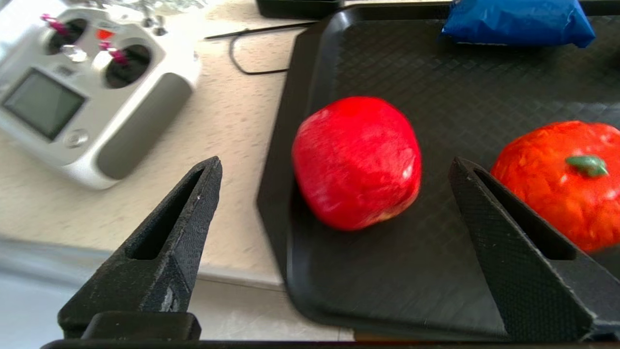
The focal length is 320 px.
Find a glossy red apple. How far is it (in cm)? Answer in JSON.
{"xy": [356, 161], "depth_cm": 17.9}
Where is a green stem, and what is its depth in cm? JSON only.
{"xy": [588, 166], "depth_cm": 17.5}
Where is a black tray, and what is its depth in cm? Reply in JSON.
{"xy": [387, 301], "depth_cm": 20.9}
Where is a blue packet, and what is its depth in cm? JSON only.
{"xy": [516, 22], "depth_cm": 26.2}
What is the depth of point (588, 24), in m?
0.252
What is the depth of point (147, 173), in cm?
29.7
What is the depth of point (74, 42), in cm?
30.8
